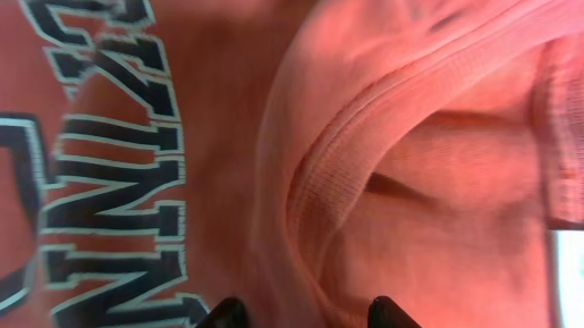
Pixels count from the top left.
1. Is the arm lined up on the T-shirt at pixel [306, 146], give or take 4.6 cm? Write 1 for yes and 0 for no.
1
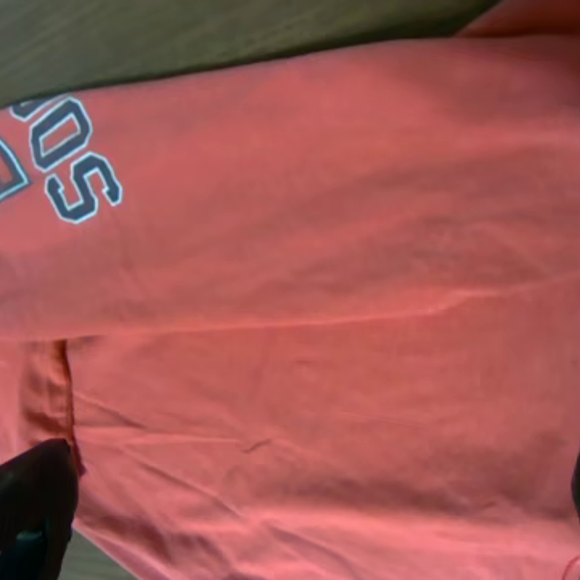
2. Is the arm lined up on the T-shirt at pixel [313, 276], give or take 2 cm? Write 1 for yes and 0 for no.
0
